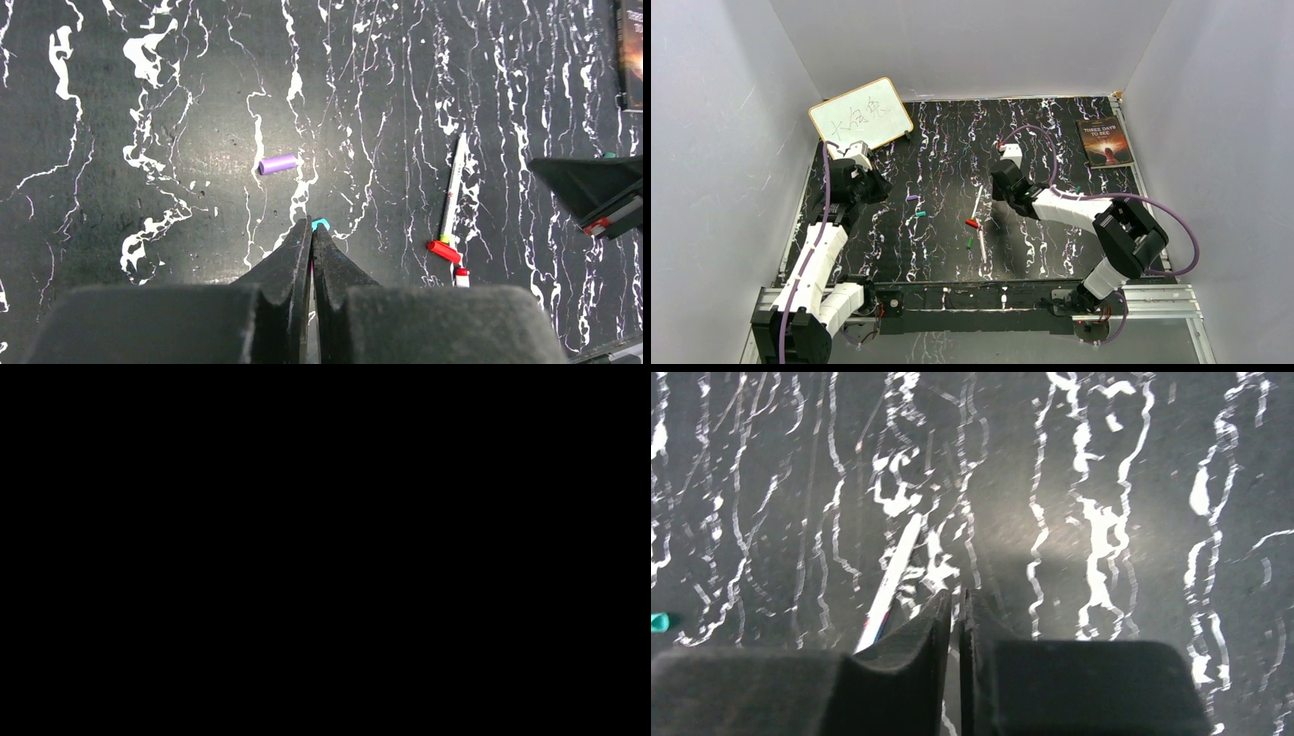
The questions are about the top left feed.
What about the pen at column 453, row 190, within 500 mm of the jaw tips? yep
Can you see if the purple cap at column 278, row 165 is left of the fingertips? yep
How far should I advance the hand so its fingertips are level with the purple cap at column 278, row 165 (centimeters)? 11.5 cm
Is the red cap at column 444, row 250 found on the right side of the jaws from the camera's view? yep
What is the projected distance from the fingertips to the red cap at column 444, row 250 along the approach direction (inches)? 3.7 in
